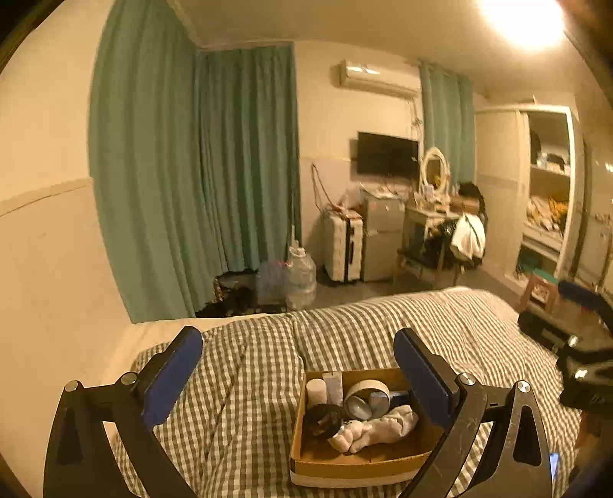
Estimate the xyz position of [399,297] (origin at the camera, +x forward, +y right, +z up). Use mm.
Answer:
(676, 316, -106)

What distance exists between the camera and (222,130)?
1.963 metres

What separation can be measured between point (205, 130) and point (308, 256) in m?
1.547

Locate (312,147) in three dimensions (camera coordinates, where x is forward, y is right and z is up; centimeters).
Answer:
(212.8, 15.1, 113.0)

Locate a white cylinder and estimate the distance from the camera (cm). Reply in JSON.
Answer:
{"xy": [316, 391], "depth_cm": 35.0}

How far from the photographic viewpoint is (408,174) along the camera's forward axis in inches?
87.90

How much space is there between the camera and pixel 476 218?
131.7 cm

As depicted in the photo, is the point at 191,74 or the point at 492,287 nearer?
the point at 191,74

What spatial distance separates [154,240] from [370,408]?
47.46 inches

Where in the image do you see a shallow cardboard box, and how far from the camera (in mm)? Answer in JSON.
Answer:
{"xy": [353, 462], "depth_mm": 278}

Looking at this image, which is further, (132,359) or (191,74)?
(191,74)

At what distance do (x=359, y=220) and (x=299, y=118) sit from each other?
116.4 centimetres

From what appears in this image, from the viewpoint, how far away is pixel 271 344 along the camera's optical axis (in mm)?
530

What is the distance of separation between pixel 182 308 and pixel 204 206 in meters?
1.097

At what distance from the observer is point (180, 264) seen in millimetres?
1431

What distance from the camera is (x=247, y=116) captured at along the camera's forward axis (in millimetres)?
1946

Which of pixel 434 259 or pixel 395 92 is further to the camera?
pixel 395 92

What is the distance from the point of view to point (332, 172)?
2.216m

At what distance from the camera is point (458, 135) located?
2.094 m
